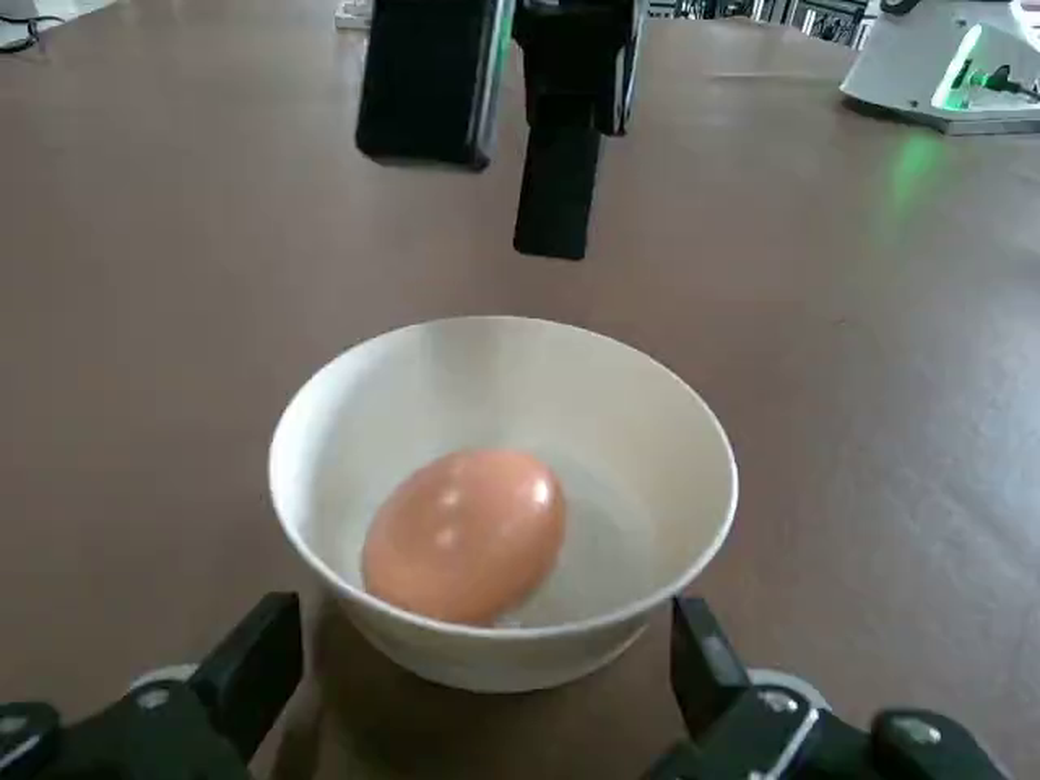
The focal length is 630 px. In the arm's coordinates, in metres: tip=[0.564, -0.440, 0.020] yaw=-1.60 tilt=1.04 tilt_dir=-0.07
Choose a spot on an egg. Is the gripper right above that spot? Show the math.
Egg: pixel (467, 535)
Going straight down, the gripper lands at: (489, 606)
Gap right in the image: about -0.006 m
Gap up in the image: about 0.014 m
Image right, in the arm's axes = (cos(yaw), sin(yaw)) = (cos(-1.60), sin(-1.60)) = (-0.029, -1.000)
Image up, in the arm's axes = (-sin(yaw), cos(yaw)) = (1.000, -0.029)
Move = gap right * image right + gap up * image up = -0.006 * (-0.029, -1.000) + 0.014 * (1.000, -0.029) = (0.014, 0.006) m
Target = tip + move = (0.564, -0.440) + (0.014, 0.006) = (0.578, -0.434) m
Length of the move = sqrt(0.014^2 + 0.006^2) = 0.015 m
Lined up (within 0.02 m)? 0.015 < 0.02, so yes
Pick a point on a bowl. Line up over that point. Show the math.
Bowl: pixel (626, 472)
Going straight down, the gripper lands at: (489, 606)
Gap right in the image: about 0.041 m
Gap up in the image: about 0.054 m
Image right, in the arm's axes = (cos(yaw), sin(yaw)) = (cos(-1.60), sin(-1.60)) = (-0.029, -1.000)
Image up, in the arm's axes = (-sin(yaw), cos(yaw)) = (1.000, -0.029)
Move = gap right * image right + gap up * image up = 0.041 * (-0.029, -1.000) + 0.054 * (1.000, -0.029) = (0.053, -0.043) m
Target = tip + move = (0.564, -0.440) + (0.053, -0.043) = (0.617, -0.483) m
Length of the move = sqrt(0.053^2 + (-0.043)^2) = 0.068 m
Lined up already (within 0.02 m)? 0.068 >= 0.02, so no
